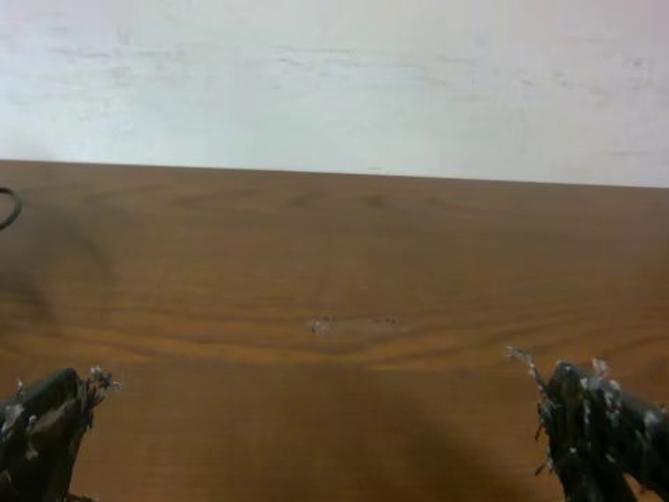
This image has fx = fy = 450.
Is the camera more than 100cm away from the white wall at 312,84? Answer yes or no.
No.
